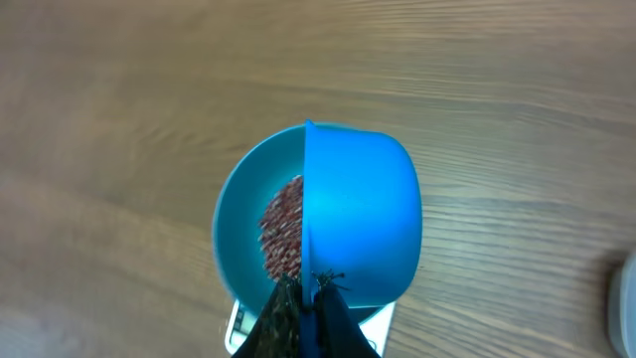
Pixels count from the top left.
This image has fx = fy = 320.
point 309,112 range from camera: 40.0cm
point 171,42 or point 252,220 in front: Point 252,220
range to point 446,220: 32.3cm
